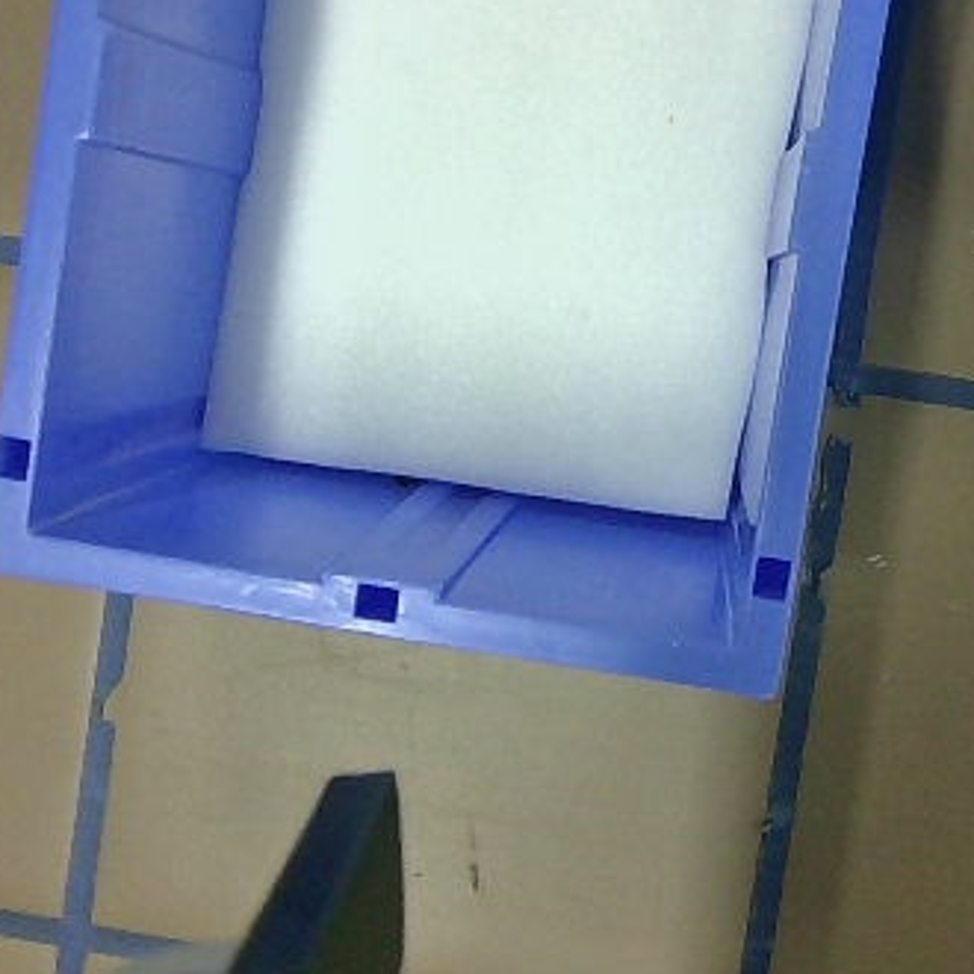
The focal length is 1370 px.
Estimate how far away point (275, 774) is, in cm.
48.0
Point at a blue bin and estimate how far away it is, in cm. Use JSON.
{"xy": [110, 500], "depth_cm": 37.5}
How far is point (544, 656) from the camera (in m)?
0.337
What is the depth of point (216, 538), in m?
0.361
